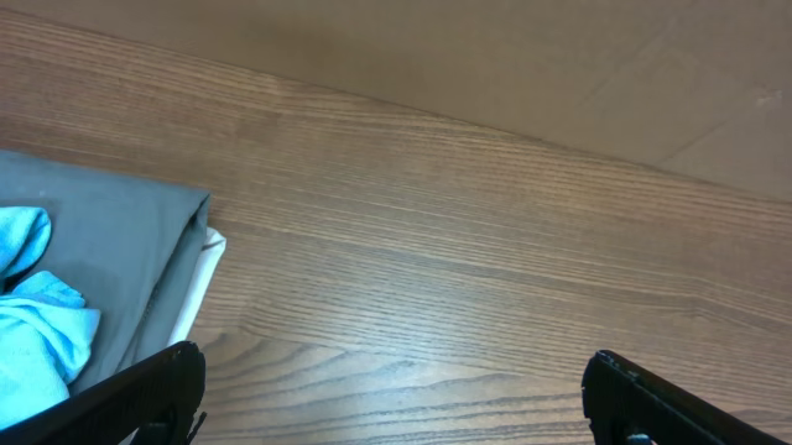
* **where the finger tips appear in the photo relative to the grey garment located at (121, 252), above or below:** Below
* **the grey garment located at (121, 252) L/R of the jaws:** Left
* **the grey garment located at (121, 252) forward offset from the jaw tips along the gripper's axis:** 135 millimeters
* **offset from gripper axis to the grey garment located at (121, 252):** Left 165 millimeters / down 48 millimeters
